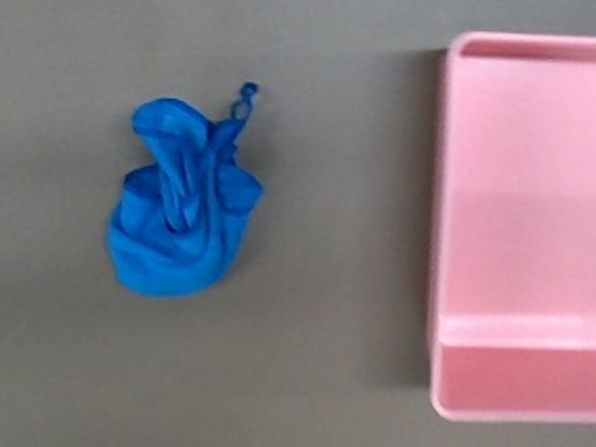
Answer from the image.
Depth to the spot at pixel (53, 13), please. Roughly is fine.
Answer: Around 0.56 m
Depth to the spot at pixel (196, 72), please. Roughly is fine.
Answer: Around 0.57 m
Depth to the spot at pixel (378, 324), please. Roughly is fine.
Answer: Around 0.61 m
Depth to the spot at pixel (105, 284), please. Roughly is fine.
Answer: Around 0.61 m
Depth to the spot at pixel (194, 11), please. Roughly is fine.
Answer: Around 0.56 m
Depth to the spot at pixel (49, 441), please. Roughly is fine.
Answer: Around 0.64 m
